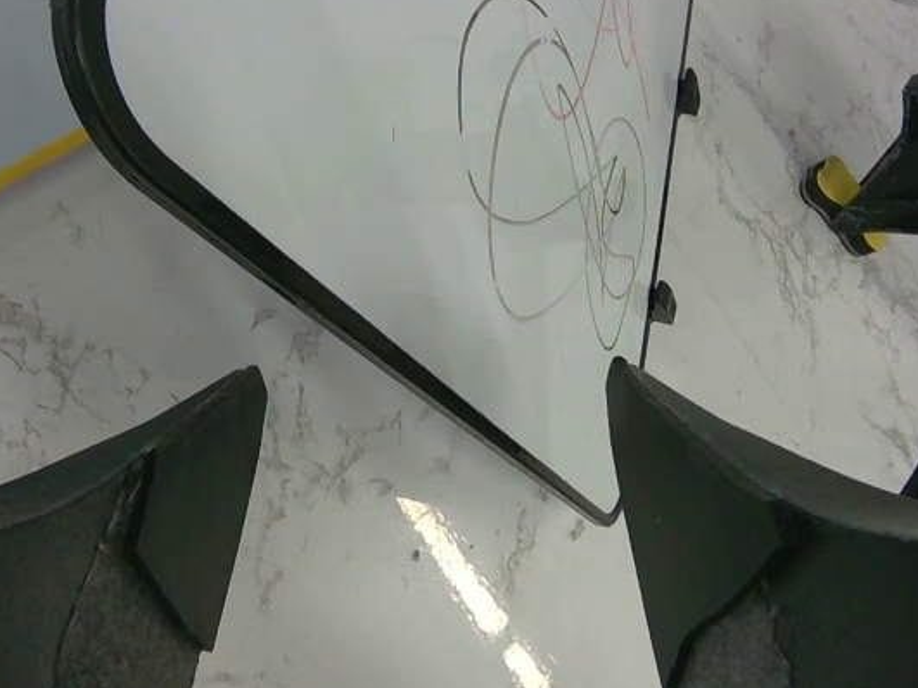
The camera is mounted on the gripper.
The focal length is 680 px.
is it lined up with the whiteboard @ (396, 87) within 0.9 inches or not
no
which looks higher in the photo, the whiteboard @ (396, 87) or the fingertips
the whiteboard @ (396, 87)
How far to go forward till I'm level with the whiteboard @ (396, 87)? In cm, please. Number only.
6
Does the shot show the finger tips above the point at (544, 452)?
yes
